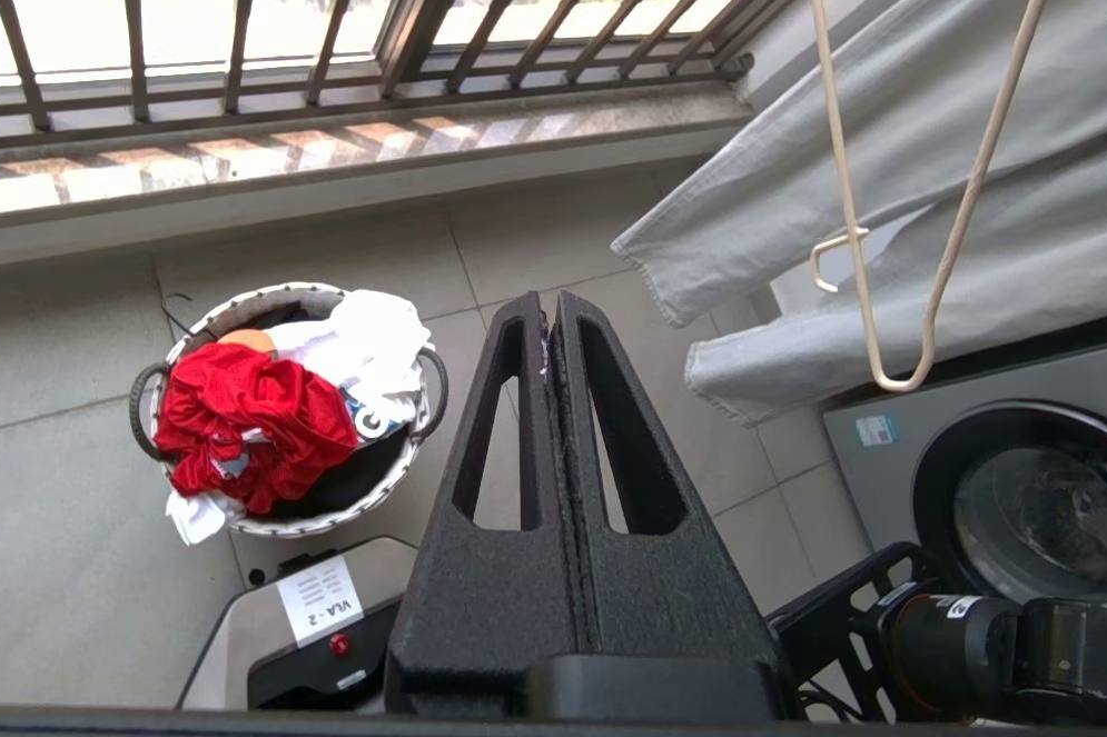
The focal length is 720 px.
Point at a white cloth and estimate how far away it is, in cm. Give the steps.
Position in the image: (361, 346)
Opposite edges: (334, 383), (387, 295)
Apparent span = sqrt((387 - 334)^2 + (383 - 295)^2) = 103 px
True span: about 16.0 cm
Depth = focal length * true span / apparent span = 720 * 16.0 / 103 = 111.8 cm
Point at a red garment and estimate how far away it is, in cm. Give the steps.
Position in the image: (237, 390)
Opposite edges: (162, 407), (348, 455)
Apparent span = sqrt((348 - 162)^2 + (455 - 407)^2) = 192 px
True span: about 25.0 cm
Depth = focal length * true span / apparent span = 720 * 25.0 / 192 = 93.8 cm
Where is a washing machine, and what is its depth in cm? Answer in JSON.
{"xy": [1018, 468], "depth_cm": 153.2}
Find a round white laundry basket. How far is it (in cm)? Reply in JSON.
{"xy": [316, 296], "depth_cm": 110.9}
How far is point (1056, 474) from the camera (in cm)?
152.9
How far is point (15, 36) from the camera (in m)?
0.845
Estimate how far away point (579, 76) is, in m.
1.410
